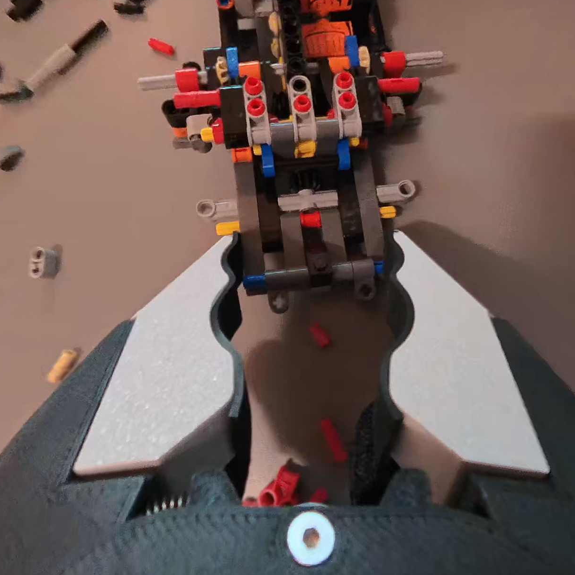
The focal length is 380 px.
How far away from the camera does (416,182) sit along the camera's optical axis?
15.8cm

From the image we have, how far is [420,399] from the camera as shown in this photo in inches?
2.79

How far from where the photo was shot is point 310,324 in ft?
0.522

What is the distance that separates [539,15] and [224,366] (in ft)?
0.656

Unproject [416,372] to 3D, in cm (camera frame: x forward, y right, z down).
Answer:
(7.6, 2.7, 1.7)

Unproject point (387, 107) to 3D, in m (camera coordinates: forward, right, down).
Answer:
(0.144, 0.040, -0.071)

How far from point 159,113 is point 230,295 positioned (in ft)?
0.468

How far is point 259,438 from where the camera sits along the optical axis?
15.7 cm

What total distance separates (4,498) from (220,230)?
0.343 feet

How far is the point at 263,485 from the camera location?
0.502ft

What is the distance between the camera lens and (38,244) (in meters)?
0.204

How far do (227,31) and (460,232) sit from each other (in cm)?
13.2

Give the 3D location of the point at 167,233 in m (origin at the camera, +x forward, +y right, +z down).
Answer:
(0.185, -0.056, -0.026)

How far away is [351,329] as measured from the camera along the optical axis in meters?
0.155

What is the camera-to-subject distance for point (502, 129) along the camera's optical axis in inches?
6.00

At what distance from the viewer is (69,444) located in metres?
0.068
